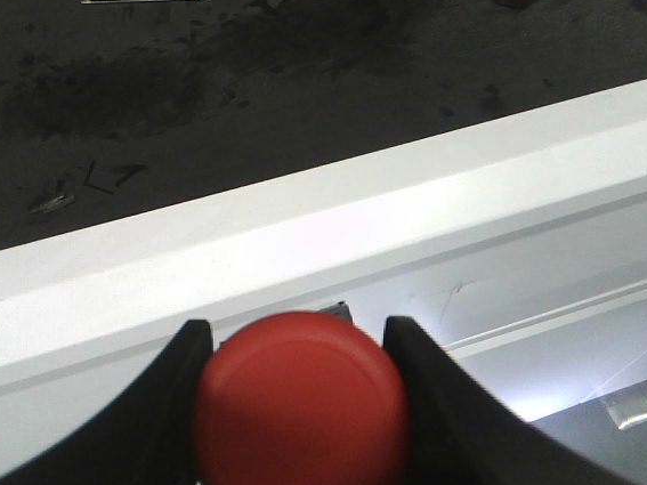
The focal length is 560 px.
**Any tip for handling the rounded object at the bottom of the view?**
Grip gently and evenly from both sides.

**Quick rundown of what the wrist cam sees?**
A smooth, rounded red object sits at the bottom of the view between two dark, blurry fingers. Behind it, a white ledge runs diagonally across the frame. Above the ledge is a dark, marked surface, and below it are pale grey surfaces with a bright patch of light.

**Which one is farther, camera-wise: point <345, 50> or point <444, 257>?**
Point <345, 50>

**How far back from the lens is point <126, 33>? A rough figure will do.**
40 cm

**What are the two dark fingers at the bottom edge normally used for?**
Gripping and holding objects.

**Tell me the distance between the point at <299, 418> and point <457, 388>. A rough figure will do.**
3 cm

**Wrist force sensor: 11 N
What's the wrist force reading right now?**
The wrist force sensor reads 11 N.

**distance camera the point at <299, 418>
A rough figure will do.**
10 cm

